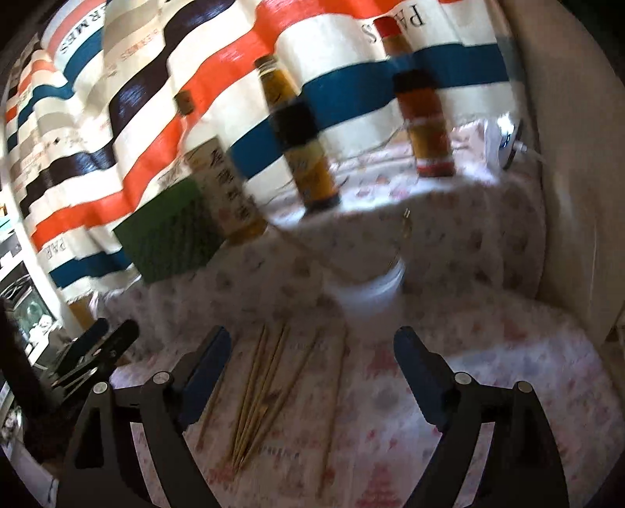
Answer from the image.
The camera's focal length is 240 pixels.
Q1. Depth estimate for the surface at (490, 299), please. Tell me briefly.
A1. The depth at the surface at (490, 299) is 0.270 meters.

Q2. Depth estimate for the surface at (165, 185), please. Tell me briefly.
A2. The depth at the surface at (165, 185) is 0.404 meters.

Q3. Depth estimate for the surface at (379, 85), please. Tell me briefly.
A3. The depth at the surface at (379, 85) is 0.228 meters.

